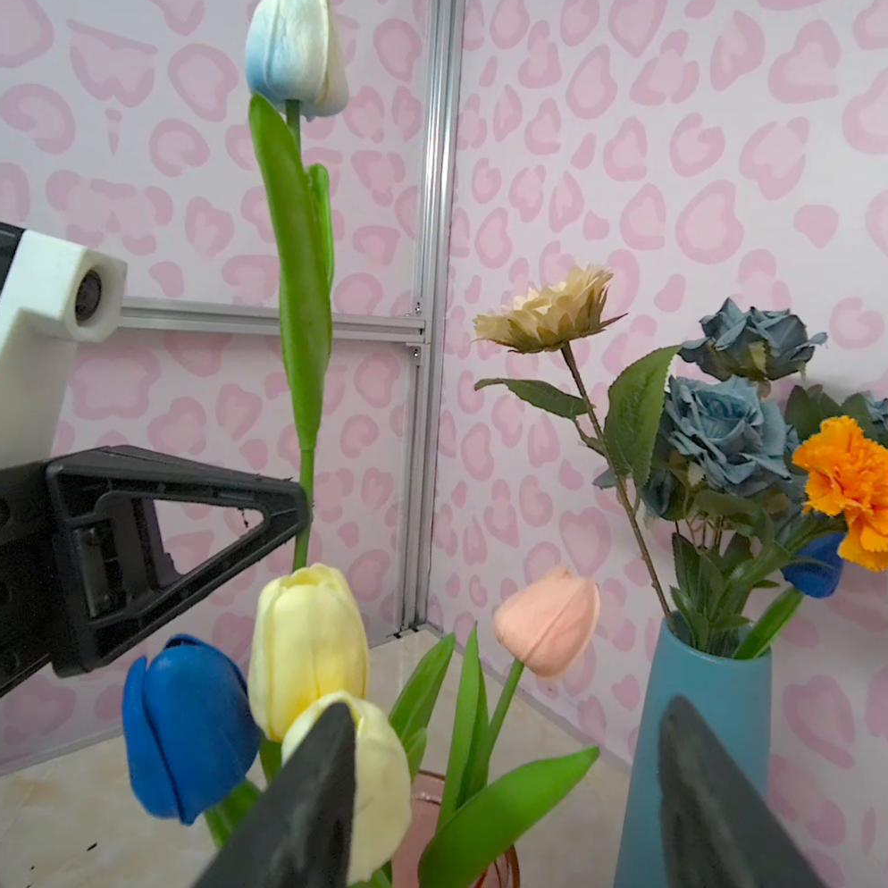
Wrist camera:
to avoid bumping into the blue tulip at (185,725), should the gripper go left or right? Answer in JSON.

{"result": "right"}

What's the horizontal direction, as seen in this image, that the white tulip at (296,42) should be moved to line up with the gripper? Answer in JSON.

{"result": "right"}

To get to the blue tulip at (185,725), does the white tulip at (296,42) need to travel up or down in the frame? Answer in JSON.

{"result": "down"}

